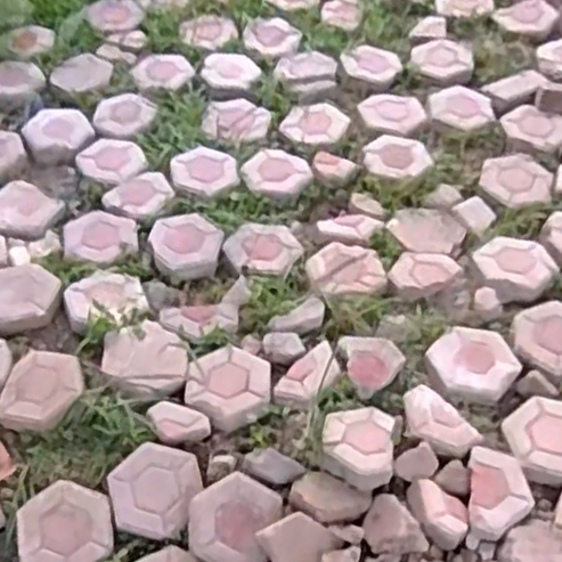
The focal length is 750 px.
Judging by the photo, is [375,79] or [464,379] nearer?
[464,379]

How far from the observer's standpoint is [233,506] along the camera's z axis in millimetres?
1512

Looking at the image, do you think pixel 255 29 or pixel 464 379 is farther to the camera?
pixel 255 29

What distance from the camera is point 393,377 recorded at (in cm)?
178.8

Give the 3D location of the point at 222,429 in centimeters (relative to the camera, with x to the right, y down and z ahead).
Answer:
(-13.6, 34.4, 168.5)

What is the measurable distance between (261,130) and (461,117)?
615mm

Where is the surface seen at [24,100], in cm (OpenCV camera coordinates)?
(-84.8, -57.8, 253.8)

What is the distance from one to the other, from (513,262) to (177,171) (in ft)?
3.264

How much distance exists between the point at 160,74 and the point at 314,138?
605 mm

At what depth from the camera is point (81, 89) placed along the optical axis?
100.80 inches

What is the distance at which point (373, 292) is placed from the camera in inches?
77.41

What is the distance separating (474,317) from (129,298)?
2.906ft

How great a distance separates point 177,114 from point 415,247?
911 mm

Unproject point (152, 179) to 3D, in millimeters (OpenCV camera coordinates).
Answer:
(-386, -290, 2272)

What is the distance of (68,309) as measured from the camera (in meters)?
1.882

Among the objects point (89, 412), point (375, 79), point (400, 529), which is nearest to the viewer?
point (400, 529)

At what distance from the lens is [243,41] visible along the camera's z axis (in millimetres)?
2736

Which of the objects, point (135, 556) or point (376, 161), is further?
point (376, 161)

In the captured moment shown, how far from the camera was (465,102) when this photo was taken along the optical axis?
2.495 m

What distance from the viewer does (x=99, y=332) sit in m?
1.798

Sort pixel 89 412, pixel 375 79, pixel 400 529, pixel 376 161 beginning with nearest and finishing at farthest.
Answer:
pixel 400 529, pixel 89 412, pixel 376 161, pixel 375 79

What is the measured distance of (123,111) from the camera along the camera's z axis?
2.494m

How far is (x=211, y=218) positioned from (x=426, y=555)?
44.10 inches
